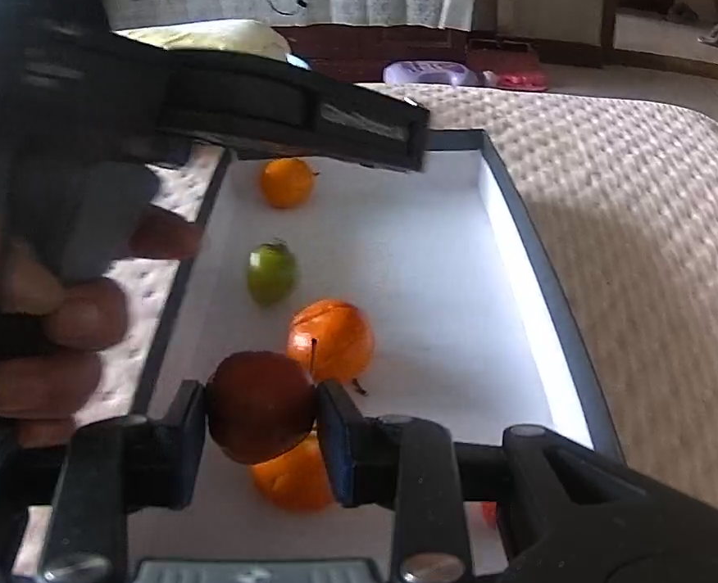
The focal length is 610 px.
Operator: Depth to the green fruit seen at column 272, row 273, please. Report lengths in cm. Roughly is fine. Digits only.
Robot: 31
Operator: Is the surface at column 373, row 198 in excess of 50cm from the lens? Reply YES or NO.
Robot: NO
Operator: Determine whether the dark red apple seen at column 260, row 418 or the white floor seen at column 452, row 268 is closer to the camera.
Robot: dark red apple
